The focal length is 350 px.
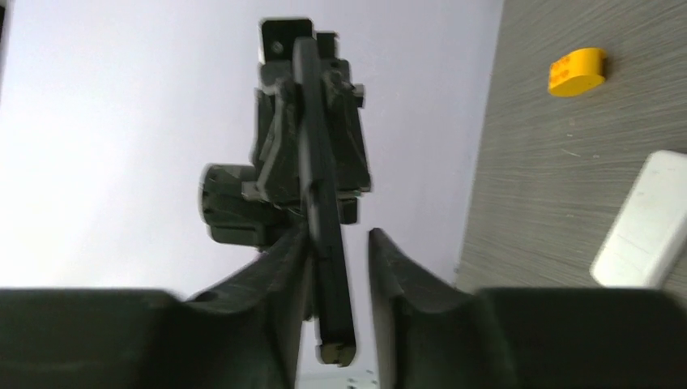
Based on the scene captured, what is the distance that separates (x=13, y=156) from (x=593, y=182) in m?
0.960

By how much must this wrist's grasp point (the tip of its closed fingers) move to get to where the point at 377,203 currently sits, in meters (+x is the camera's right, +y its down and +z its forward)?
(0.070, 0.000, 0.597)

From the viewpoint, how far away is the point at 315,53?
0.166 meters

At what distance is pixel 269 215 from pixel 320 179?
18.6 cm

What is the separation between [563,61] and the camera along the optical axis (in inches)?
15.80

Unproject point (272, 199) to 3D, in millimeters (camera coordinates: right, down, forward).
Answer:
(-42, 2, 203)

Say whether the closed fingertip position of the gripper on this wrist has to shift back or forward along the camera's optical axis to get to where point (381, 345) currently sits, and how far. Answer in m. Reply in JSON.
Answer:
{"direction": "back", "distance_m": 0.062}

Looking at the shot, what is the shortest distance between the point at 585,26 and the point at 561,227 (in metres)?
0.253

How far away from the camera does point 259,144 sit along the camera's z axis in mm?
220

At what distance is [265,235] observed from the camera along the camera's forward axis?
1.018 ft

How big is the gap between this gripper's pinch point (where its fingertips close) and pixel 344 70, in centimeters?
13.1

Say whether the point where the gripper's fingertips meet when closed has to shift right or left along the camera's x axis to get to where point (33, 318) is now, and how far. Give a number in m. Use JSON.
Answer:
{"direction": "left", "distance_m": 0.026}

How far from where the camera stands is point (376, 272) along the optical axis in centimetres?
9.9

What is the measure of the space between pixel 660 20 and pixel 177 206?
76.5 cm

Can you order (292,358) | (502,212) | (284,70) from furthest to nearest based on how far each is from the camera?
(502,212)
(284,70)
(292,358)

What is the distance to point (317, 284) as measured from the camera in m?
0.112

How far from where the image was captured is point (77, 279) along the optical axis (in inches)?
27.38

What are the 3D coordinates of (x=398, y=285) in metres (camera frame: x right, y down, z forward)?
(0.013, 0.021, 0.084)

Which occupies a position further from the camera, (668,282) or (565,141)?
(565,141)

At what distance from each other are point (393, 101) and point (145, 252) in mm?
595

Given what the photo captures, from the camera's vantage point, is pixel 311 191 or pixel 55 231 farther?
pixel 55 231

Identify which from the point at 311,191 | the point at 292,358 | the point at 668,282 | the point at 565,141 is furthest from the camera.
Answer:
the point at 565,141

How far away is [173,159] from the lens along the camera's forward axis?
0.697 m

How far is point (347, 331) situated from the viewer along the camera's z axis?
3.94 inches

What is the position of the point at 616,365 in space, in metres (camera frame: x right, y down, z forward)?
(0.024, 0.015, 0.030)

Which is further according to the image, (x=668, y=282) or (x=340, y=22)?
(x=340, y=22)

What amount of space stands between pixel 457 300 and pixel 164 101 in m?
0.752
